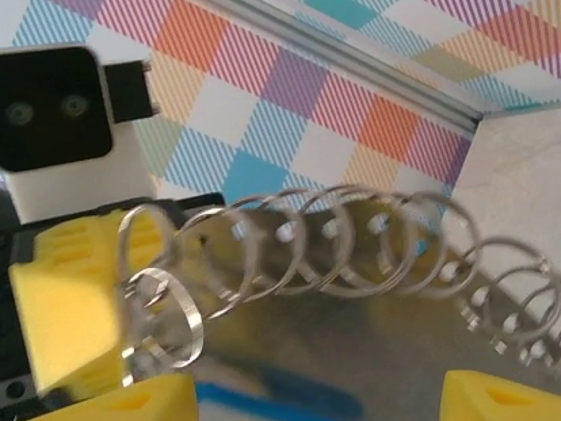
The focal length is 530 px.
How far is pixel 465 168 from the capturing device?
0.83 metres

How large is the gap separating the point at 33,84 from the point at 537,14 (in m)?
0.51

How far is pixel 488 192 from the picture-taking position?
0.74m

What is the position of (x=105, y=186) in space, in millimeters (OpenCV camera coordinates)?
(-67, -9, 207)

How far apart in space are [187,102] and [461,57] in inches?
15.79

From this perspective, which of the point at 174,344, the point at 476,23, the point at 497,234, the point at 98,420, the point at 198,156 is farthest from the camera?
the point at 198,156

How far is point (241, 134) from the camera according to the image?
0.83 m

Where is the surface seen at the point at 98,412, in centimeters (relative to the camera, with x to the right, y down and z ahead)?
(-2.6, 2.9, 7.8)

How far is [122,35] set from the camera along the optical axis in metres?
0.78

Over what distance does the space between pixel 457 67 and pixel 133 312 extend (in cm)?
71.1

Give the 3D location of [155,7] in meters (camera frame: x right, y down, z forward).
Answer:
(-0.185, -0.302, 0.791)

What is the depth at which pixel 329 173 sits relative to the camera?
0.86 metres

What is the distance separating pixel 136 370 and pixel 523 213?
63.2 cm

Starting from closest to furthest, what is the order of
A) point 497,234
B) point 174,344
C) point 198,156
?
1. point 174,344
2. point 497,234
3. point 198,156

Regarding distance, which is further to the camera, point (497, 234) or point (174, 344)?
point (497, 234)

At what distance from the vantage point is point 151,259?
142 millimetres

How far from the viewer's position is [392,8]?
0.65 m

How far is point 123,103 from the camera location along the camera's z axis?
0.20 meters

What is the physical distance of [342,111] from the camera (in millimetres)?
860

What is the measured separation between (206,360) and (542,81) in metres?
0.68

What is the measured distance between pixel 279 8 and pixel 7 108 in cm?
67.3

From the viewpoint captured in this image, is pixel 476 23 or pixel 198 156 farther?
pixel 198 156
